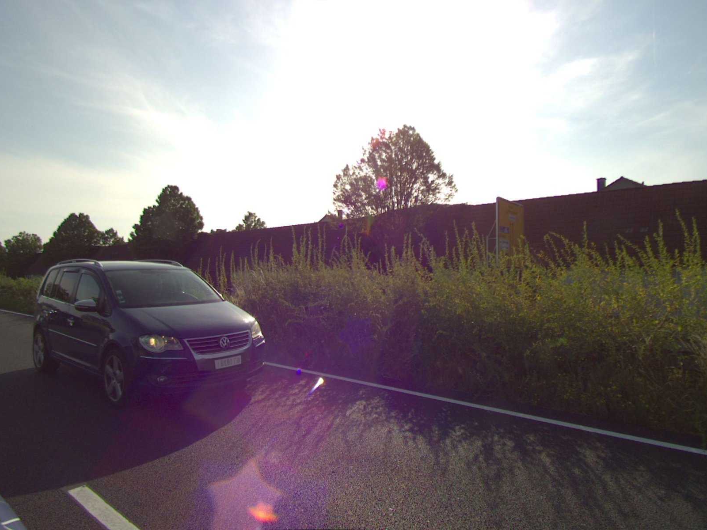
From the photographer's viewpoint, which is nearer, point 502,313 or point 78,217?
point 502,313

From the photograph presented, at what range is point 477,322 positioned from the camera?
597 centimetres

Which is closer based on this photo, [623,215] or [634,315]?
[634,315]

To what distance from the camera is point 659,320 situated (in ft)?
16.6

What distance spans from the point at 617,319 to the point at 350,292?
398cm

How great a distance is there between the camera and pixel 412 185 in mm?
26976

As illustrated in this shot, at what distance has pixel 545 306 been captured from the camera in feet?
19.4

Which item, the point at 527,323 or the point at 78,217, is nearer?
the point at 527,323

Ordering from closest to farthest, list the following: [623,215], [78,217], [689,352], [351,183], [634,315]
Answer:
[689,352]
[634,315]
[623,215]
[351,183]
[78,217]

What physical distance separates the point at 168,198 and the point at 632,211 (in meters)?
42.3

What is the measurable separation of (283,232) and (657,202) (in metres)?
27.8

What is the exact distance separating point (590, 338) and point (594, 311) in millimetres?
316

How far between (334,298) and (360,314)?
50.8 inches

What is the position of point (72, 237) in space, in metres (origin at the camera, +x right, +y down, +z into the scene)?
(-43.08, -4.10, 64.91)

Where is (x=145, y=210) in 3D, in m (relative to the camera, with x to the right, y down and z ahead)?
(-22.81, -5.78, 46.85)

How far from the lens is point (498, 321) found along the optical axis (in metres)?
5.85

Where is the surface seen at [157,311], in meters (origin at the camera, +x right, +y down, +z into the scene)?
(-2.91, 0.67, 6.37)

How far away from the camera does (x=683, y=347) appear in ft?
16.2

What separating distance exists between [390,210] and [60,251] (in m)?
59.6

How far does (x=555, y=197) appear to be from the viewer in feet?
86.4

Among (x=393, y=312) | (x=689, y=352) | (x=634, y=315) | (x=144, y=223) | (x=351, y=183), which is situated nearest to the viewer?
(x=689, y=352)

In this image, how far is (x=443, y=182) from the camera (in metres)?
28.6

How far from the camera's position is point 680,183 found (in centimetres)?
2290
